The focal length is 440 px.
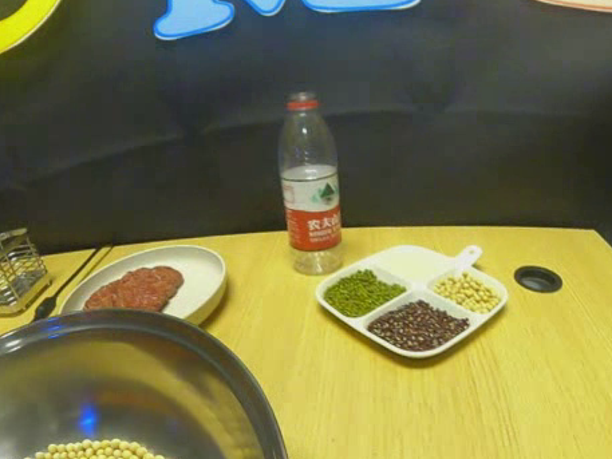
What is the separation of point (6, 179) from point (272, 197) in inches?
18.37

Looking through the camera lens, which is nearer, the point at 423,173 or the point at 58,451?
the point at 58,451

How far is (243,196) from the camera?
606 mm

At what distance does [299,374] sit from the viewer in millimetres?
337

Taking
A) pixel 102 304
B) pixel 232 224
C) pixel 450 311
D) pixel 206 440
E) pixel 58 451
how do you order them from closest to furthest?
pixel 206 440
pixel 58 451
pixel 450 311
pixel 102 304
pixel 232 224

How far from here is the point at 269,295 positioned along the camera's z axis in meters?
0.465

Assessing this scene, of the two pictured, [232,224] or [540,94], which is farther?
[232,224]

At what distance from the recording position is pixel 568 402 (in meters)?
0.256

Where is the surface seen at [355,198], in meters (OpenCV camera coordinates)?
(0.066, -0.049, 0.578)

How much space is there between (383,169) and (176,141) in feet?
0.938

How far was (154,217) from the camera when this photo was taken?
631 mm

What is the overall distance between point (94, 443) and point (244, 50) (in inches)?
20.58

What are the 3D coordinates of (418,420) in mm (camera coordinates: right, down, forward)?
(81, 151, 268)

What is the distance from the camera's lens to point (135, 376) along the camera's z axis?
0.215 metres

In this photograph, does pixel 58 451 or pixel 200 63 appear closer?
pixel 58 451

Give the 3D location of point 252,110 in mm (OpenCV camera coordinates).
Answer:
(-71, -184, 554)

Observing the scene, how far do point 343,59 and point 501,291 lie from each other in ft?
1.208

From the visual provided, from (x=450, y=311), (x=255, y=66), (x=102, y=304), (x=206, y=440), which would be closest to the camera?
(x=206, y=440)

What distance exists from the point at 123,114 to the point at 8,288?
0.322 metres

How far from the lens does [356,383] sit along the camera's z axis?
12.41 inches

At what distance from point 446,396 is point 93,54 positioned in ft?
2.163

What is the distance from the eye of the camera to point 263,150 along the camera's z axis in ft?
1.886

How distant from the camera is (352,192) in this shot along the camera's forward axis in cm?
57.5
